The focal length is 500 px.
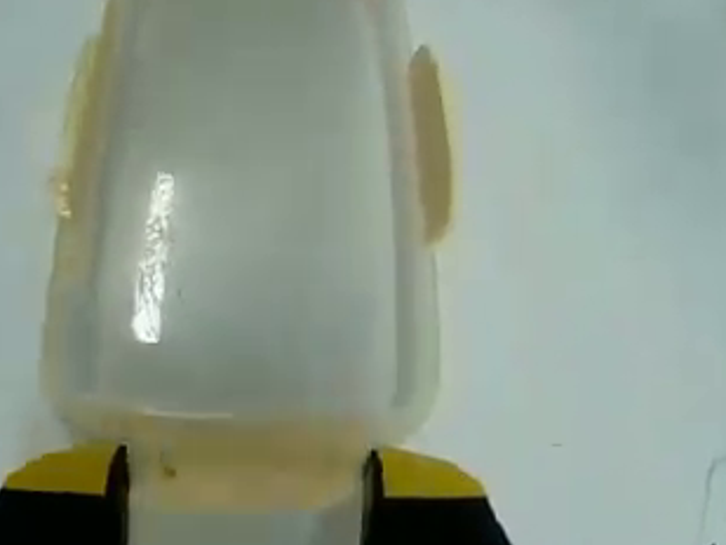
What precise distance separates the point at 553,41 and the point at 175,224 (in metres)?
0.20

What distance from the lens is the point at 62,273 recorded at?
12.0cm

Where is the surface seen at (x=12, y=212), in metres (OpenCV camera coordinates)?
(-0.102, -0.015, 0.118)

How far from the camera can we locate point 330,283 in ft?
0.48

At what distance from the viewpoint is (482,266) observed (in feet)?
0.56

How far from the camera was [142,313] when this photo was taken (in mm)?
126

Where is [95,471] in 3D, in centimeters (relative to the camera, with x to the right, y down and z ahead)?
(-5.1, 4.3, 8.5)

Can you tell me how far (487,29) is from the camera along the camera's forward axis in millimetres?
203

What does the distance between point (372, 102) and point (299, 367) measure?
0.09m

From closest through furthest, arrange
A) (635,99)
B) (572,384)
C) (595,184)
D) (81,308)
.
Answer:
(81,308)
(572,384)
(595,184)
(635,99)

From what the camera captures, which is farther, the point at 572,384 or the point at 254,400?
the point at 572,384

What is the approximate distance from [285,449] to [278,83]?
0.12 m

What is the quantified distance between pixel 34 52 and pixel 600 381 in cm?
24.6

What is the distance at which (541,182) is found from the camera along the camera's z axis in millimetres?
191

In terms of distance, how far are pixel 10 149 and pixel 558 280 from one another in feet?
0.65

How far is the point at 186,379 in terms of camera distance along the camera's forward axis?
0.416 ft

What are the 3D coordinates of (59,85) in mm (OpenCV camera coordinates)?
(-97, -60, 130)

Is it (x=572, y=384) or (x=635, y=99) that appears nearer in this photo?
(x=572, y=384)

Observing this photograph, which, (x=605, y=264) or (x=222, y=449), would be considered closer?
(x=222, y=449)

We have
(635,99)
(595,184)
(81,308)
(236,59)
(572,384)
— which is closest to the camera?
(81,308)

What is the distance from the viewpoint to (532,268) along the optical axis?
0.18m

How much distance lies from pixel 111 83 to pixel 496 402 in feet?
0.55

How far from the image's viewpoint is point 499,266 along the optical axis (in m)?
0.17
